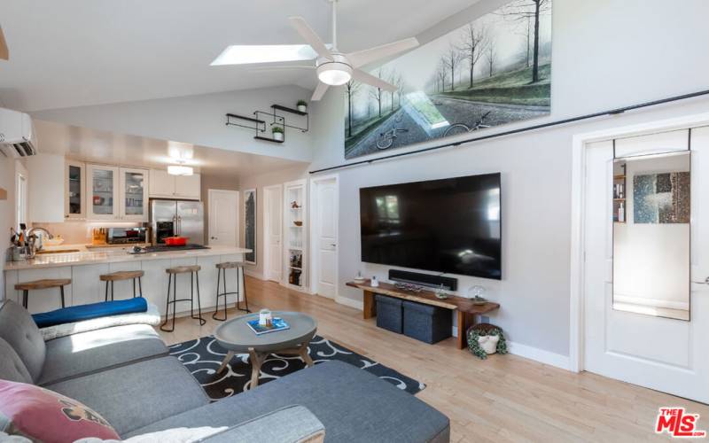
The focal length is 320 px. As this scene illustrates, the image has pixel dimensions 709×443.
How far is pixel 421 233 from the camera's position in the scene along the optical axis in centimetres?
395

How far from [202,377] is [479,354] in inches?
102

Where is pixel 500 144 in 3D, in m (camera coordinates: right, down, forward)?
(1.55, -0.81, 3.41)

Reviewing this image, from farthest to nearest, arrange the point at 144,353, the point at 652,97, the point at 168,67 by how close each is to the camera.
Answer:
the point at 168,67
the point at 652,97
the point at 144,353

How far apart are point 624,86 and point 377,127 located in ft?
9.14

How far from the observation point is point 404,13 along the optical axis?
3535 millimetres

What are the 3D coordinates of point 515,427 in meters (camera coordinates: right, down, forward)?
(1.08, 1.38, 2.15)

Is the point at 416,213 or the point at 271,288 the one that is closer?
the point at 416,213

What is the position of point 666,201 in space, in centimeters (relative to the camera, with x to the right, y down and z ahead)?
(254, -16, 262)

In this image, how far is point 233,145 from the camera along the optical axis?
4773 millimetres

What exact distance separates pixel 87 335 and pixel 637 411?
13.2ft

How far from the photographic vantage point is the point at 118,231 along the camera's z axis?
5957 mm

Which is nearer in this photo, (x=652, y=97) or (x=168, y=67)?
(x=652, y=97)

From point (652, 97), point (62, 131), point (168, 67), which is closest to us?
point (652, 97)

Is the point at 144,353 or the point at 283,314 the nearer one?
the point at 144,353

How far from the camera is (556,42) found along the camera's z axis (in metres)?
3.01

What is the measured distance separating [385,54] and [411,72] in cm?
192

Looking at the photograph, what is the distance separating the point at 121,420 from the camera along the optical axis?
4.67ft

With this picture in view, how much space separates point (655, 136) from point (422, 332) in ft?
9.04

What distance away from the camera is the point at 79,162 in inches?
214

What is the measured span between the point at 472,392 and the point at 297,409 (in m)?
2.03

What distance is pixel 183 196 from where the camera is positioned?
21.4 ft

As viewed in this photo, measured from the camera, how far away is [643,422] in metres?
2.21
